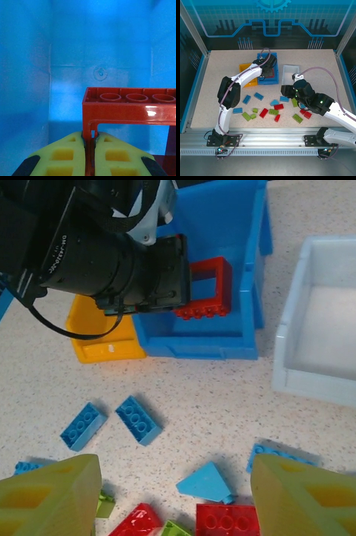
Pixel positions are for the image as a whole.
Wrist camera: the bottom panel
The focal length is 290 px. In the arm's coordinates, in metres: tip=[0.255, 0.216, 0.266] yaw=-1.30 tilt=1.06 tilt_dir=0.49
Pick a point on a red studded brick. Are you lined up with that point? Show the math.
Red studded brick: pixel (228, 520)
Spot straight below the gripper: (268, 516)
Error right in the picture ≈ -0.038 m
Error up in the picture ≈ -0.003 m
Picture right, in the arm's axes = (cos(yaw), sin(yaw)) = (cos(-1.30), sin(-1.30)) = (0.267, -0.964)
Picture up, in the arm's axes = (-sin(yaw), cos(yaw)) = (0.964, 0.267)
Move = error right × picture right + error up × picture up = -0.038 × (0.267, -0.964) + (-0.003) × (0.964, 0.267) = (-0.013, 0.036) m
New position = tip + move = (0.255, 0.216) + (-0.013, 0.036) = (0.242, 0.252) m
Length of the move = √((-0.013)² + 0.036²) = 0.038 m
Lined up (within 0.02 m)? 0.038 ≥ 0.02, so no
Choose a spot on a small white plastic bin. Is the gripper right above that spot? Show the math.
Small white plastic bin: pixel (288, 354)
Spot straight below the gripper: (268, 516)
Error right in the picture ≈ 0.055 m
Error up in the picture ≈ 0.156 m
Picture right, in the arm's axes = (cos(yaw), sin(yaw)) = (cos(-1.30), sin(-1.30)) = (0.267, -0.964)
Picture up, in the arm's axes = (-sin(yaw), cos(yaw)) = (0.964, 0.267)
Move = error right × picture right + error up × picture up = 0.055 × (0.267, -0.964) + 0.156 × (0.964, 0.267) = (0.165, -0.011) m
New position = tip + move = (0.255, 0.216) + (0.165, -0.011) = (0.420, 0.205) m
Length of the move = √(0.165² + (-0.011)²) = 0.165 m
Lined up (within 0.02 m)? 0.165 ≥ 0.02, so no
